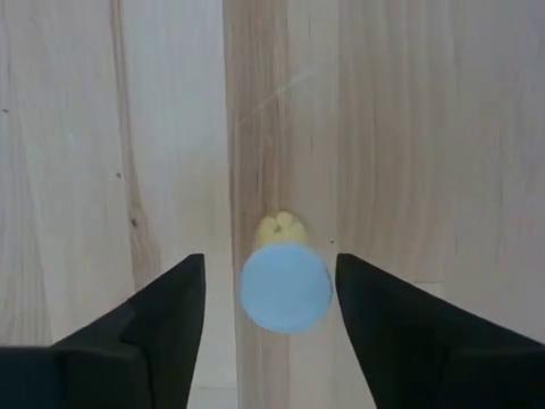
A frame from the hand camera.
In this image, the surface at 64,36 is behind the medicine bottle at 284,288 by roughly 4.2 cm.
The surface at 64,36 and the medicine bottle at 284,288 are 14.0 cm apart.
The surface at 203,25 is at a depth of 15.0 cm.
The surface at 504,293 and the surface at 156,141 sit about 17.1 cm from each other.
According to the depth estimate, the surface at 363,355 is 9.1 cm from the camera.
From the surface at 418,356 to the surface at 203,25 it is 14.1 cm.
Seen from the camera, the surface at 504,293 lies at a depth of 17.5 cm.
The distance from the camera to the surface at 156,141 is 15.9 cm.
